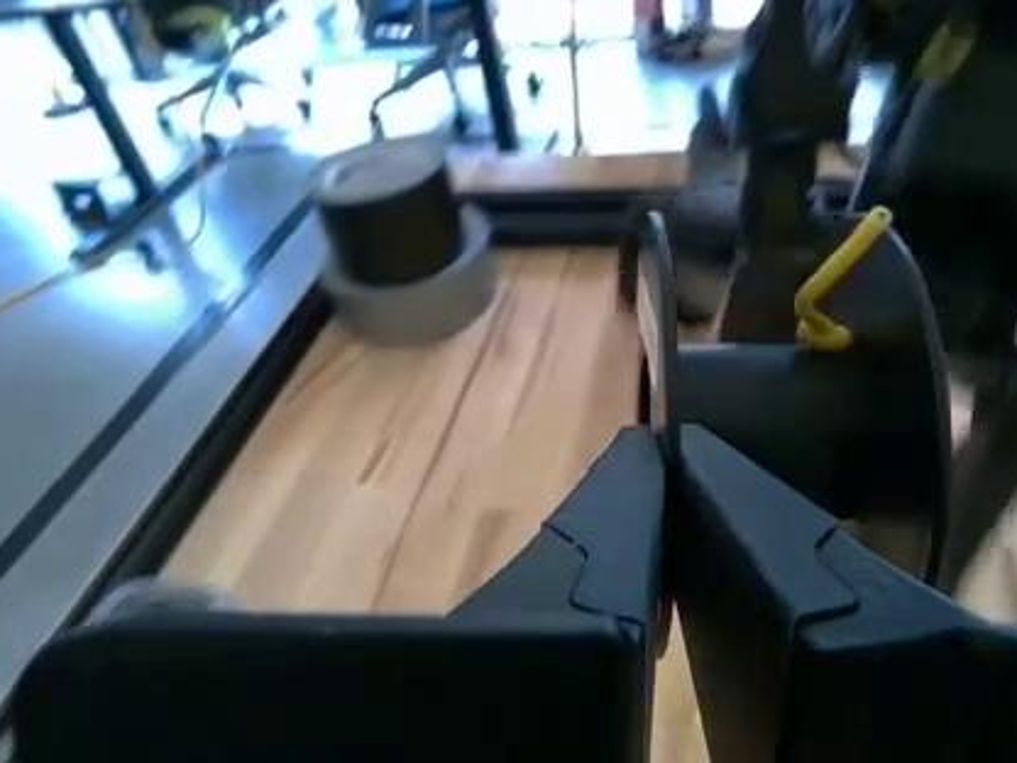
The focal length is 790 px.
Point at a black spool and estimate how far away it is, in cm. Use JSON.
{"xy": [382, 196], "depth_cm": 56.8}
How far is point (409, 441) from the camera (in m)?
0.550
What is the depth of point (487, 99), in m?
2.447
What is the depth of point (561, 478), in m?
0.504
